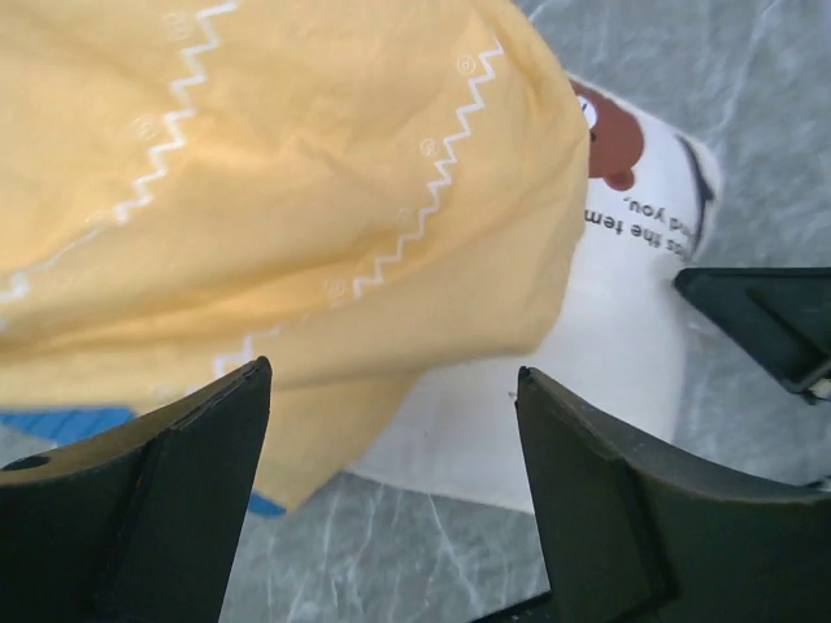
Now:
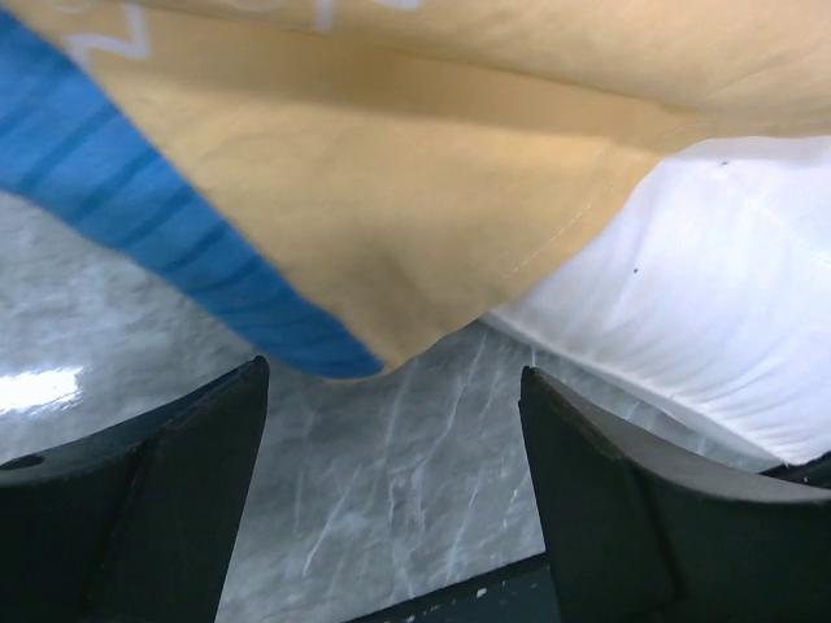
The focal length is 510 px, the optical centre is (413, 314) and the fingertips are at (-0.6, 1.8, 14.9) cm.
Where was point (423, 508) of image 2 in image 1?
[359, 595]
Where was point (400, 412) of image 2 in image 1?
[332, 529]
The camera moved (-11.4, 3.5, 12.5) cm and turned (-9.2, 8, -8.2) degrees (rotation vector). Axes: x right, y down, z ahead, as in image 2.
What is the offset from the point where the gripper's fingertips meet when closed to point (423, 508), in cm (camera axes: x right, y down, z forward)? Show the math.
Same point in image 1: (359, 595)
Lens distortion: small
With the camera's turn undone = (359, 595) rotated by (9.2, -8, 8.2) degrees = (259, 488)
Shift in x = 259 - 423 = -164 px
Pixels from centre = 259 - 413 = -154 px
Depth = (focal length * move right - pixels from centre * move ahead) / shift = (510 * (-11.4) - (-154) * 12.5) / (-164) = (-5814 - (-1925)) / (-164) = -3889 / (-164) = 23.7 cm
Right of the camera = (x - centre x) * depth / focal length = (423 - 413) * 23.7 / 510 = 0.5 cm
Down from the camera = (y - centre y) * depth / focal length = (508 - 314) * 23.7 / 510 = 9.0 cm
Offset = (right, down, depth) - fingertips = (0.5, 9.0, 23.7) - (-0.6, 1.8, 14.9) = (1.1, 7.2, 8.8) cm
Between the fingers? no
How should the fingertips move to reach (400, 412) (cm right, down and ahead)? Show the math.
Same point in image 1: (332, 529)
Lens distortion: small
With the camera's turn undone = (332, 529) rotated by (9.2, -8, 8.2) degrees = (239, 426)
Shift in x = 239 - 400 = -161 px
Pixels from centre = 239 - 413 = -174 px
Depth = (focal length * move right - pixels from centre * move ahead) / shift = (510 * (-11.4) - (-174) * 12.5) / (-161) = (-5814 - (-2175)) / (-161) = -3639 / (-161) = 22.6 cm
Right of the camera = (x - centre x) * depth / focal length = (400 - 413) * 22.6 / 510 = -0.6 cm
Down from the camera = (y - centre y) * depth / focal length = (412 - 314) * 22.6 / 510 = 4.3 cm
Offset = (right, down, depth) - fingertips = (-0.6, 4.3, 22.6) - (-0.6, 1.8, 14.9) = (0.0, 2.5, 7.7) cm
Between the fingers? no
